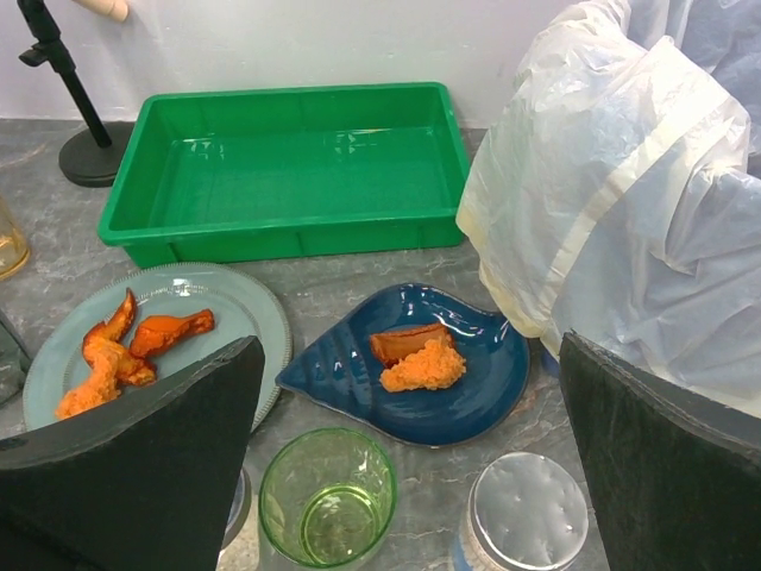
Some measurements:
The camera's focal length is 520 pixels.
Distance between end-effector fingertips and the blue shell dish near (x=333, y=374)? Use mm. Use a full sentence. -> From the fingertips, the distance to the blue shell dish near (x=333, y=374) comes to 309 mm.
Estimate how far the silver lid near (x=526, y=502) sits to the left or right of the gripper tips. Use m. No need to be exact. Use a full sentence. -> The arm's lateral step to align the jaws with the silver lid near (x=526, y=502) is 0.06 m right.
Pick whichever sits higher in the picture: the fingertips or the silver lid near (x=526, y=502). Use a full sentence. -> In the picture, the fingertips appear higher than the silver lid near (x=526, y=502).
